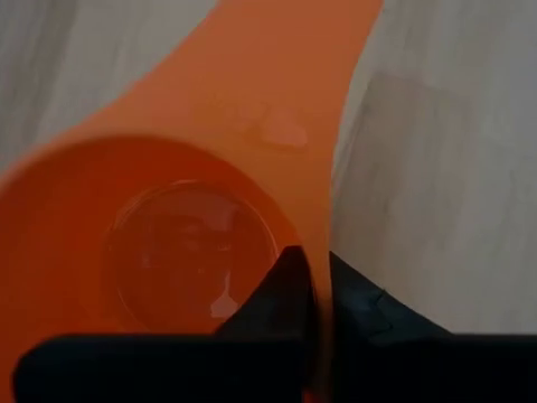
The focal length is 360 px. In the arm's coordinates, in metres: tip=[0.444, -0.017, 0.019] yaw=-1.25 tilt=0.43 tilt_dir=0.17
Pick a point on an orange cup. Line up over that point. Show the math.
Orange cup: pixel (124, 236)
Where the gripper would land: (303, 262)
Gap right in the image ~ -0.064 m
Gap up in the image ~ 0.010 m
Image right, in the arm's axes = (cos(yaw), sin(yaw)) = (cos(-1.25), sin(-1.25)) = (0.315, -0.949)
Image up, in the arm's axes = (-sin(yaw), cos(yaw)) = (0.949, 0.315)
Move = gap right * image right + gap up * image up = -0.064 * (0.315, -0.949) + 0.010 * (0.949, 0.315) = (-0.011, 0.064) m
Goal = tip + move = (0.444, -0.017) + (-0.011, 0.064) = (0.433, 0.047) m
Length of the move = sqrt((-0.011)**2 + 0.064**2) = 0.065 m
Lined up already (within 0.02 m)? 0.065 >= 0.02, so no
